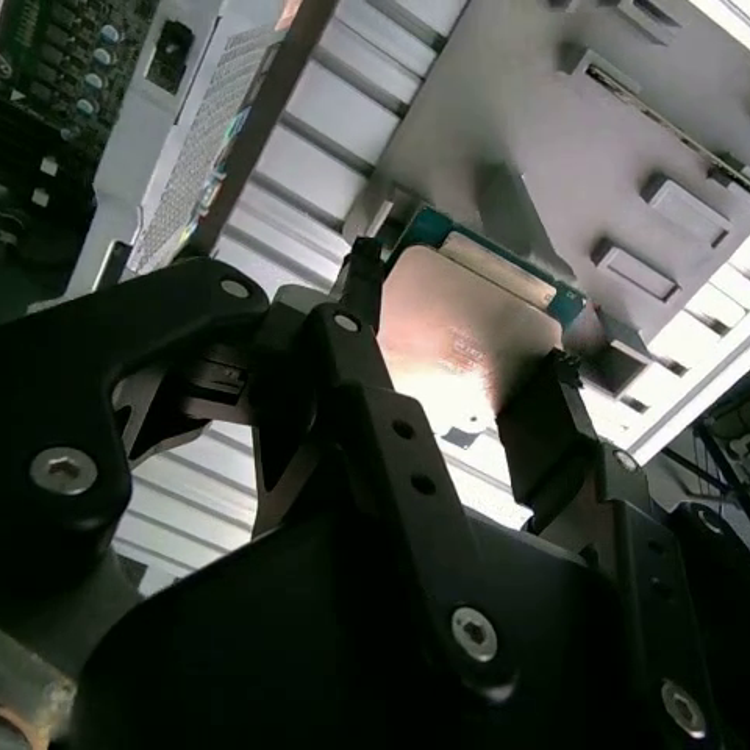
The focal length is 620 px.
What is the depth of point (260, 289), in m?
0.110
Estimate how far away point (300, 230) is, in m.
0.392
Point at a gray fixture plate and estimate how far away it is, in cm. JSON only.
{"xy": [496, 105], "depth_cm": 34.4}
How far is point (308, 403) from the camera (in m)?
0.101
